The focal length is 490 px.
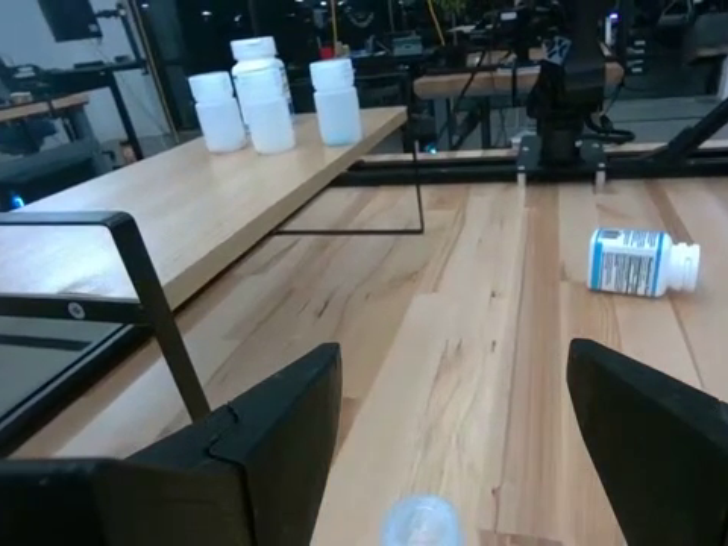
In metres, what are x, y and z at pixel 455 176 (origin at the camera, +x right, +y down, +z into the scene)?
(0.141, -0.147, 0.741)

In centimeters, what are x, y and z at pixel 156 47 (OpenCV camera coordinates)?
(-145.8, -159.9, 362.4)

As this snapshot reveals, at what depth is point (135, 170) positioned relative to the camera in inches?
16.21

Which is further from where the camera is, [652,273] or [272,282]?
[272,282]

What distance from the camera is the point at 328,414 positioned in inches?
3.68

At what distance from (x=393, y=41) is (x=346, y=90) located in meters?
3.368

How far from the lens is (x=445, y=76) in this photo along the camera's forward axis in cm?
194.2

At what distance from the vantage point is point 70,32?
338.5 cm

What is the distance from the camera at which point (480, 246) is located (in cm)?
53.1

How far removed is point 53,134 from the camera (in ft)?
10.897

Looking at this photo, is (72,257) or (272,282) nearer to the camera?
(72,257)

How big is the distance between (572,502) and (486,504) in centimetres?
4.5

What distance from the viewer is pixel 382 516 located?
0.260 metres

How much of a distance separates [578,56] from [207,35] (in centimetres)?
358.1

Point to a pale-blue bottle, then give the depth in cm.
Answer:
(419,522), 18.6 cm

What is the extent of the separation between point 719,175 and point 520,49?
4.911 feet

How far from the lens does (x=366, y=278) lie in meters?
0.506

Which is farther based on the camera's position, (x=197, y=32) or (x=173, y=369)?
(x=197, y=32)
